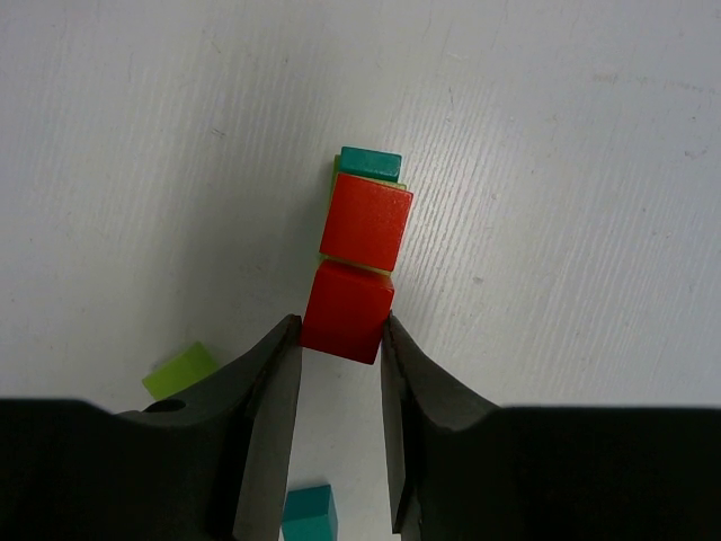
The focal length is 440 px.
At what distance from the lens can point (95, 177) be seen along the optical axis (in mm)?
219

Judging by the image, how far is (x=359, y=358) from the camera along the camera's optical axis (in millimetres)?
139

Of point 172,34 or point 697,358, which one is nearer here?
point 172,34

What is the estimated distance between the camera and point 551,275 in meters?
0.235

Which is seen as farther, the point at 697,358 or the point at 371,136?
the point at 697,358

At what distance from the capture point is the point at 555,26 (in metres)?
0.217

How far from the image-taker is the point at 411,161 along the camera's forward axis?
0.224 metres

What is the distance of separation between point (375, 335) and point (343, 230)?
34mm

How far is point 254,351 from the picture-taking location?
4.31 inches

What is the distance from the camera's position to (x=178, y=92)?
0.215m

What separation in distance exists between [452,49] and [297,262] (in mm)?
131

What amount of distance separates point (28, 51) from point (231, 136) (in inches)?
4.06

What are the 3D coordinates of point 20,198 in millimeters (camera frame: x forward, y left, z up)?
(220, 171, 39)

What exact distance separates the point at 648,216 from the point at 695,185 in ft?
0.097

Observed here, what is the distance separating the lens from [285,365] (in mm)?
102

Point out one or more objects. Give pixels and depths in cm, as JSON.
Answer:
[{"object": "red cube", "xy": [347, 310], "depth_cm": 13.5}]

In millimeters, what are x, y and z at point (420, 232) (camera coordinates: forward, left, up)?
(229, -31, 23)
